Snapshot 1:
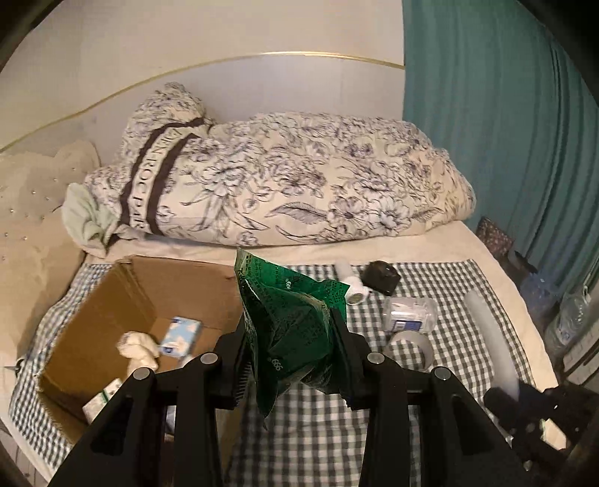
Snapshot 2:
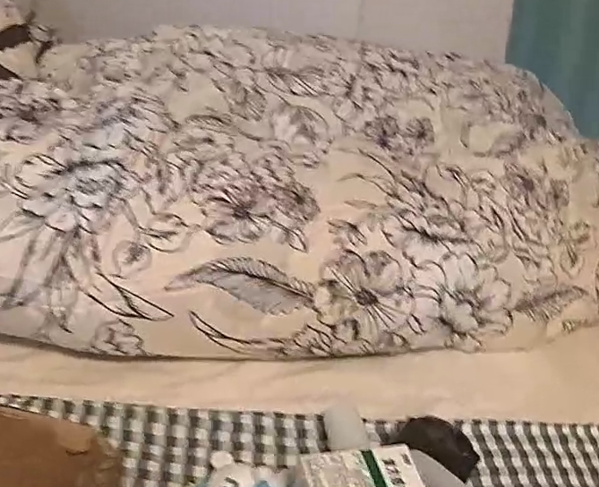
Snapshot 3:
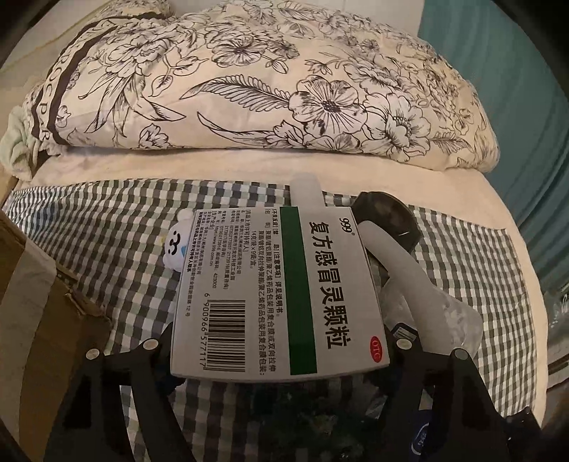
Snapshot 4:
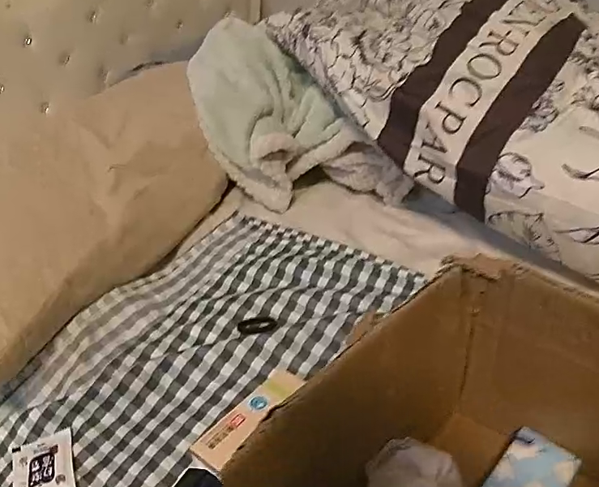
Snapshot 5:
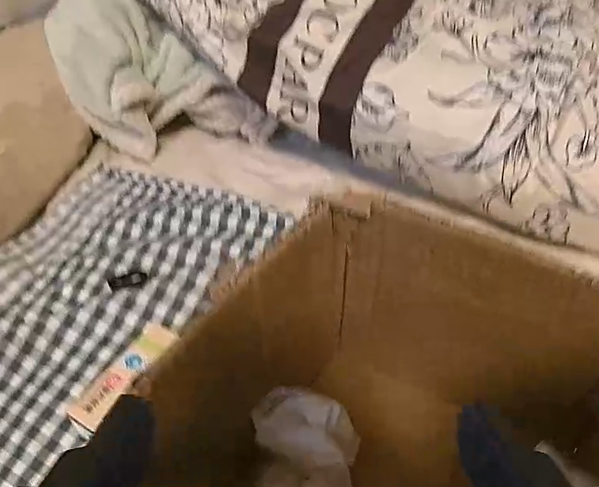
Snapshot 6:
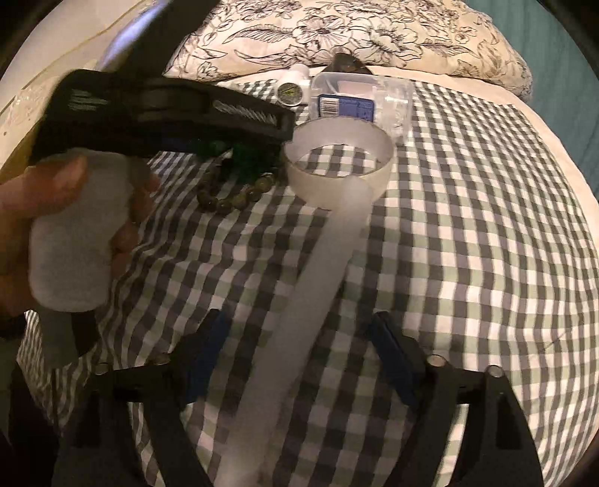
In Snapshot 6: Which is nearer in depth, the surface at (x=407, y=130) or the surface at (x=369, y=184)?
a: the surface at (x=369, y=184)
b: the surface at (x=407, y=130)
a
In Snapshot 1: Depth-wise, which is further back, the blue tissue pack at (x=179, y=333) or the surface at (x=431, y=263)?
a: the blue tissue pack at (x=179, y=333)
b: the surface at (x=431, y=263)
b
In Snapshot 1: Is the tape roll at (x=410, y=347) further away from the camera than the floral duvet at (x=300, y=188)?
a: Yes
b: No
b
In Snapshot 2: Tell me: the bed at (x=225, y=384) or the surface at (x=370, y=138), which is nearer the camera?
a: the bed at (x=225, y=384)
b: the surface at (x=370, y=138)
a
